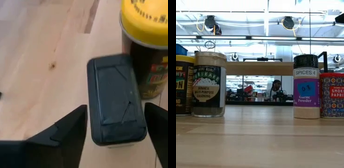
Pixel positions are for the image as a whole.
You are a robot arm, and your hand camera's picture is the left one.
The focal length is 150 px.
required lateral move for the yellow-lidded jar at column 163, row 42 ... Right
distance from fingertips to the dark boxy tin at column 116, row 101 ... 0.020 meters
